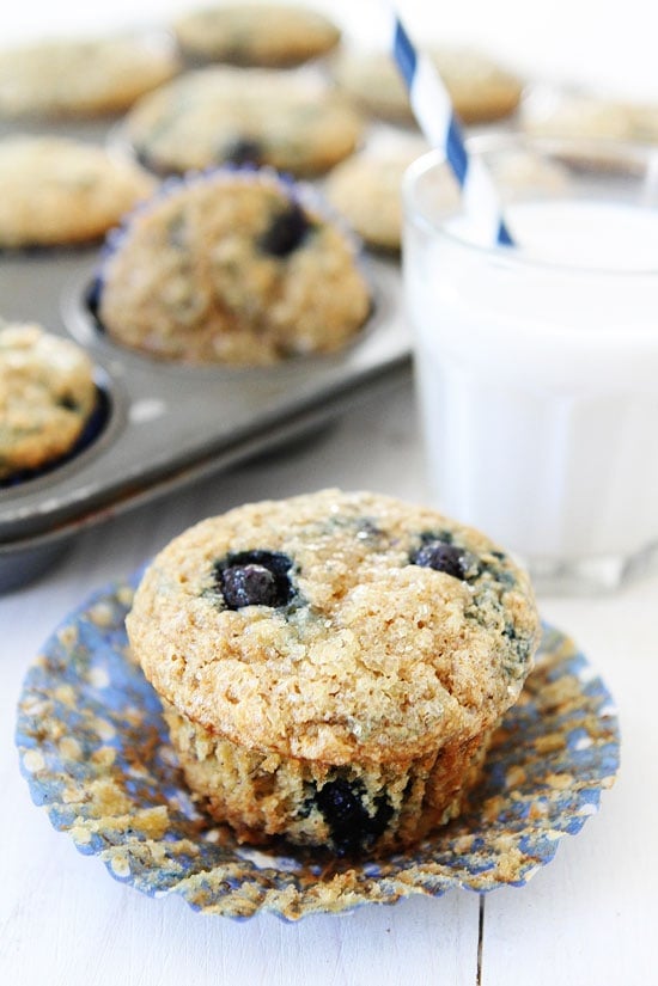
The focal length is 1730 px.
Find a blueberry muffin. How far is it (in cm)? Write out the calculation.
Position in the image: (331, 666)
Edges: (134, 655), (529, 669)
Apparent size = √((529 - 134)² + (669 - 655)²) = 395 px
True size ≈ 7.8 cm
Depth = focal length · true size / apparent size = 1730 · 7.8 / 395 = 34.2 cm
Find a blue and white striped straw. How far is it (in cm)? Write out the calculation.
Position in the image: (449, 135)
Edges: (394, 11), (506, 245)
Apparent size = √((506 - 394)² + (245 - 11)²) = 259 px
True size ≈ 6.3 cm
Depth = focal length · true size / apparent size = 1730 · 6.3 / 259 = 42.1 cm
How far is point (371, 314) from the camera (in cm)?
51.8
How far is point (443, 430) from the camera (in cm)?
45.6
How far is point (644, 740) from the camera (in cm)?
38.8
